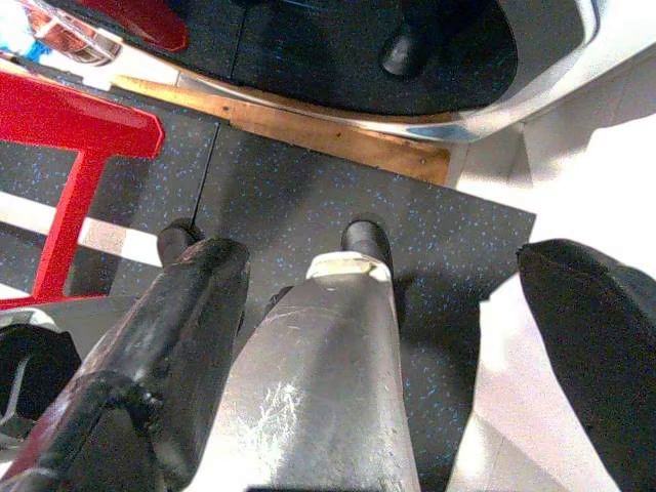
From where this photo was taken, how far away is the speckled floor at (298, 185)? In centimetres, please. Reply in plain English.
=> Measured from the camera, the speckled floor at (298, 185) is 61.7 centimeters away.
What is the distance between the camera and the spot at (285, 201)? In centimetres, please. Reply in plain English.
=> The depth at the spot at (285, 201) is 62.0 centimeters.
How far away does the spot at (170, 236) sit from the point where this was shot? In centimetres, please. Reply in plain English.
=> Relative to the camera, the spot at (170, 236) sits at a depth of 61.1 centimeters.
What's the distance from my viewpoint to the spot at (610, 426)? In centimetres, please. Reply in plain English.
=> The z-distance from the camera to the spot at (610, 426) is 7.2 centimeters.
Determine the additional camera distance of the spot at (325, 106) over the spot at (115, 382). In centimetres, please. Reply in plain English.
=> Along the optical axis, the spot at (325, 106) is offset behind the spot at (115, 382) by 51.3 centimeters.
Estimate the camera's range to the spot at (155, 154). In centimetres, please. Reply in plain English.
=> The distance between the camera and the spot at (155, 154) comes out to 62.8 centimeters.
